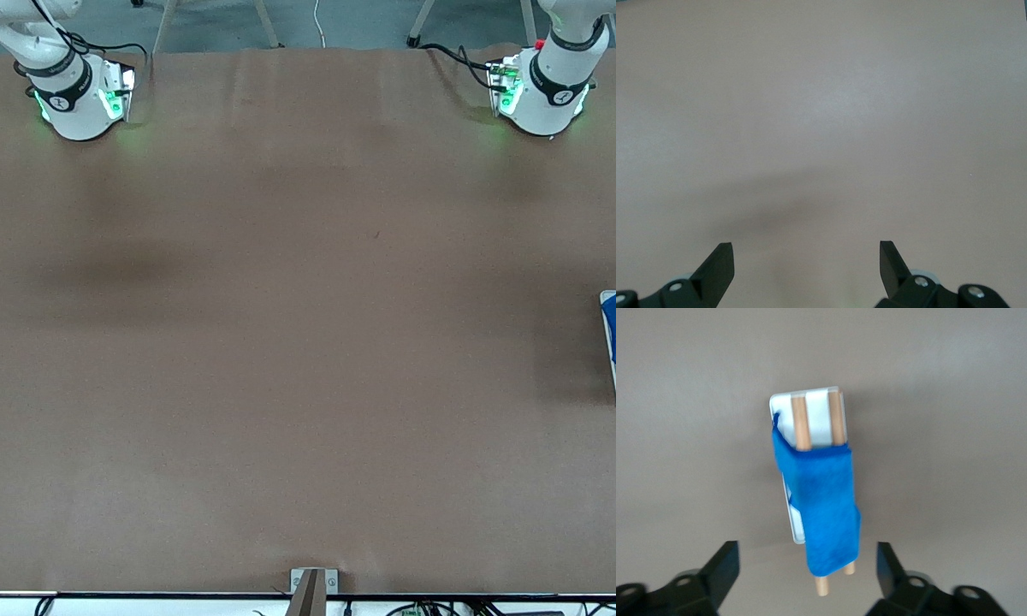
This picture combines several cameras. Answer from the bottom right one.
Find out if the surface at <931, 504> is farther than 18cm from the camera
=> Yes.
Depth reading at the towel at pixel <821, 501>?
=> 27.8cm.
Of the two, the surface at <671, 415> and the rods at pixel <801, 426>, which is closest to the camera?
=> The rods at pixel <801, 426>.
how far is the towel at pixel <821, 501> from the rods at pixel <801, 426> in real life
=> 8.8cm.
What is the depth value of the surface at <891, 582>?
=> 11.8cm.
